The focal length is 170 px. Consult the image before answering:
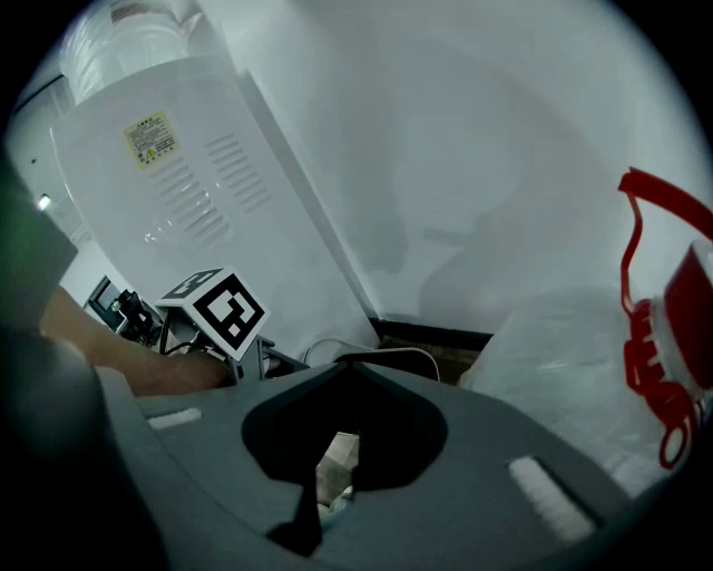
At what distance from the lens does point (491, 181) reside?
6.00 inches

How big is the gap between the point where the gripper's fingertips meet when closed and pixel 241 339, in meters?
0.092

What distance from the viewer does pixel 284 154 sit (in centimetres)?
22.7

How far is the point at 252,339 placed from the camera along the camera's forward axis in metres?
0.131

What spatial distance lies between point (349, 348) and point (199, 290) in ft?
1.226

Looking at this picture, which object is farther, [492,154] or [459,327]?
[459,327]

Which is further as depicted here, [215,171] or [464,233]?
[464,233]

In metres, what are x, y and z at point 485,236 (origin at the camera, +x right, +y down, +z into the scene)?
(0.186, -0.069, 0.206)

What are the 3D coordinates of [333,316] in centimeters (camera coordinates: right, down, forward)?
(-5.2, 7.1, 36.8)

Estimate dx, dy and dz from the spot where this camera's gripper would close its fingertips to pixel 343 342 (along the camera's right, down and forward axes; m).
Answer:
(-0.027, 0.092, 0.296)

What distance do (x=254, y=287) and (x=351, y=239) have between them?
200mm

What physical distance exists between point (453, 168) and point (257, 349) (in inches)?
11.46

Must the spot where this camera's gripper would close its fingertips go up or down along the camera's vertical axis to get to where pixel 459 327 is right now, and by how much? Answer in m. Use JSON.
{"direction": "down", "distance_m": 0.057}

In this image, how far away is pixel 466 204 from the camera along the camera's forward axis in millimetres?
190

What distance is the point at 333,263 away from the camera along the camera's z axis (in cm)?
34.8

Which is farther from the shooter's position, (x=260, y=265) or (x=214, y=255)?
(x=260, y=265)

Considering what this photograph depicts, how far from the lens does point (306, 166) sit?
0.247 m

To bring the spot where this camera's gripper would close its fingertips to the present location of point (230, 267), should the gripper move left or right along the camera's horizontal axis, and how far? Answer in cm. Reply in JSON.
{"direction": "left", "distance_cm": 10.9}

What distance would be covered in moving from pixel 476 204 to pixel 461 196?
2.2cm

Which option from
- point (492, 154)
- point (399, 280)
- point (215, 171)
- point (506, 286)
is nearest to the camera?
point (492, 154)

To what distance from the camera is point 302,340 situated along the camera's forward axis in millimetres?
310

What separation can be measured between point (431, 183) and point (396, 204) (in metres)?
0.062

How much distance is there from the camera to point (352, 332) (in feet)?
1.416

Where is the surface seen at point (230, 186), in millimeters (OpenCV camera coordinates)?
(-168, -129, 173)

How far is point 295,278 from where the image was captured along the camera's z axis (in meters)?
0.280

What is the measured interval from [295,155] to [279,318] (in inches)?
10.98

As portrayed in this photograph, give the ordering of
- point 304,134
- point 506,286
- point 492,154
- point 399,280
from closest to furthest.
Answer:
point 492,154
point 304,134
point 506,286
point 399,280
